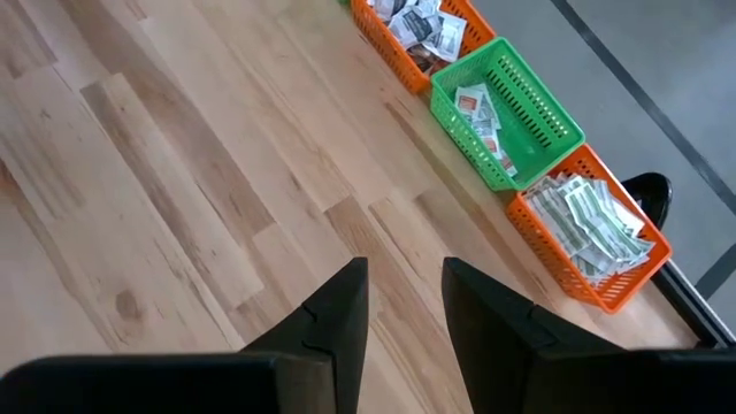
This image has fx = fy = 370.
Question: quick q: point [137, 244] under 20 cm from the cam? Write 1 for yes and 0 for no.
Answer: 0

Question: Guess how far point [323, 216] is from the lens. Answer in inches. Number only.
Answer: 15.5

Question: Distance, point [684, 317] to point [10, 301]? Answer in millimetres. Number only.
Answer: 693

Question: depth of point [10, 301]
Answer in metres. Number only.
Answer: 0.323

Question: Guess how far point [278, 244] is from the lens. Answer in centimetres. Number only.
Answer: 37.7

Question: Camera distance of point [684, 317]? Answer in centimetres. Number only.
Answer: 43.3

